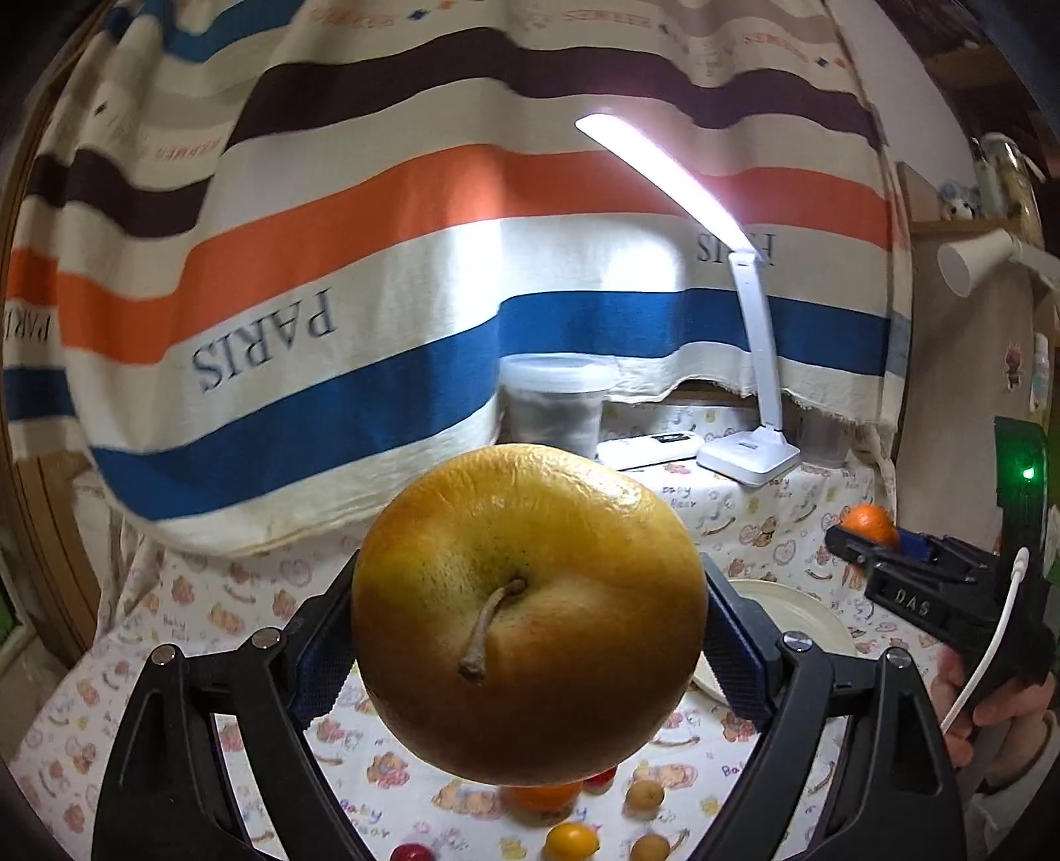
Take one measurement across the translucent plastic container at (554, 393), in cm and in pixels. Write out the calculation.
Real span ≈ 8.9 cm
Edge pixels: (501, 385), (601, 408)
Apparent span = √((601 - 501)² + (408 - 385)²) = 103 px
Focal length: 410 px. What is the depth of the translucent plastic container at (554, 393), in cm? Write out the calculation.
Distance = focal length · real span / apparent span = 410 · 8.9 / 103 = 35.4 cm
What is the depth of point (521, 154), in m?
0.308
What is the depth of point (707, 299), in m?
0.420
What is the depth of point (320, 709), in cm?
6.2
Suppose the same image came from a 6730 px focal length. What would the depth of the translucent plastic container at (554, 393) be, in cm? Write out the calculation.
Distance = focal length · real span / apparent span = 6730 · 8.9 / 103 = 581.5 cm
